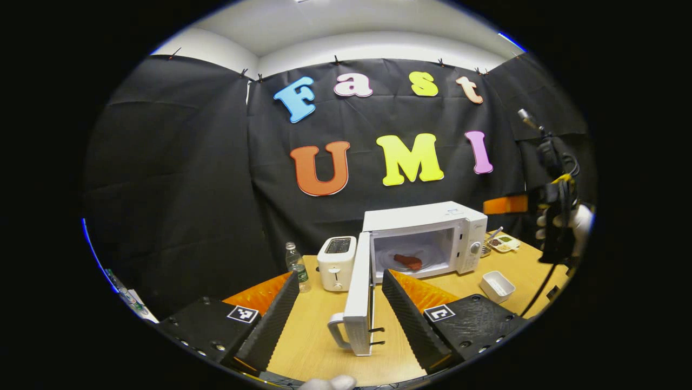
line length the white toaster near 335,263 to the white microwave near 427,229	29.1 centimetres
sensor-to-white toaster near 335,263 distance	48.2 centimetres
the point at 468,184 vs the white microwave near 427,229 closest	the white microwave near 427,229
